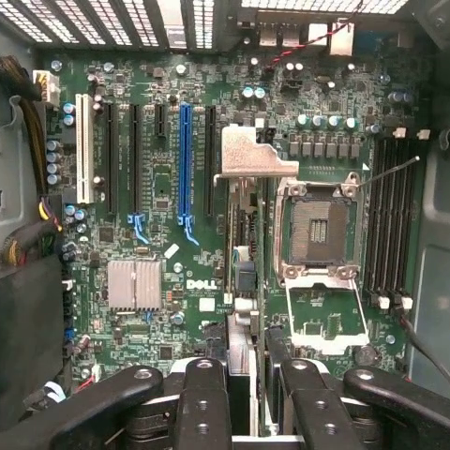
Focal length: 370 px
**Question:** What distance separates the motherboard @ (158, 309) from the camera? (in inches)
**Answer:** 12.6 in.

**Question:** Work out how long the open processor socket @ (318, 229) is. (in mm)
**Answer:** 139 mm.

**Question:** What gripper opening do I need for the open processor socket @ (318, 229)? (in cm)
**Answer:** 7.5 cm.

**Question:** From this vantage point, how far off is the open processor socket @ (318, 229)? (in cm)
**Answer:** 32.0 cm.

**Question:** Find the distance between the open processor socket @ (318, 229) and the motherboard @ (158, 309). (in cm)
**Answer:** 15.5 cm.

